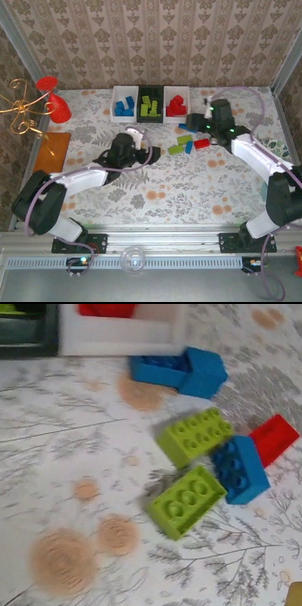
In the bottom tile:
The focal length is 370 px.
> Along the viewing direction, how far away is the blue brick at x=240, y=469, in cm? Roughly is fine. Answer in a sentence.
The blue brick at x=240, y=469 sits 28 cm from the camera.
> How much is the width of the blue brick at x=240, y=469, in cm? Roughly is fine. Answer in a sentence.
A gripper closing on the blue brick at x=240, y=469 needs an opening of about 4 cm.
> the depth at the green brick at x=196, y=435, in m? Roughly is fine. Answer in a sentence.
The green brick at x=196, y=435 sits 0.30 m from the camera.
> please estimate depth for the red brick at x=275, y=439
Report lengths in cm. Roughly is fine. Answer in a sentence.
Looking through the camera, the red brick at x=275, y=439 is about 33 cm away.
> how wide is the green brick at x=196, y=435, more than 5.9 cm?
no
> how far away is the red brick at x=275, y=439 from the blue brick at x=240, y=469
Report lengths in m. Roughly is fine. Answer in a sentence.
The red brick at x=275, y=439 lies at a distance from the blue brick at x=240, y=469 of about 0.07 m.
